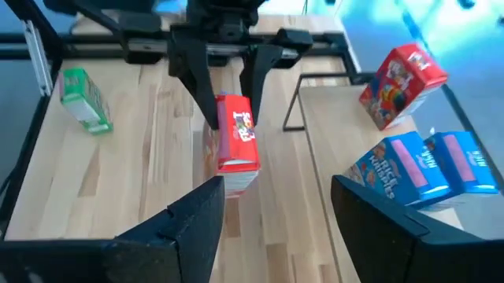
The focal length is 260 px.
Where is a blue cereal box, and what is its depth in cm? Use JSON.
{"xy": [452, 145], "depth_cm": 28.1}
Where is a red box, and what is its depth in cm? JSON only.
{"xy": [230, 144], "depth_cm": 20.9}
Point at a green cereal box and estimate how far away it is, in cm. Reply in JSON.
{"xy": [83, 101], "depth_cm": 44.9}
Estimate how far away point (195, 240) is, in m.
0.071
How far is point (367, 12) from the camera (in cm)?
222.9
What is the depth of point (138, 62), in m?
0.248
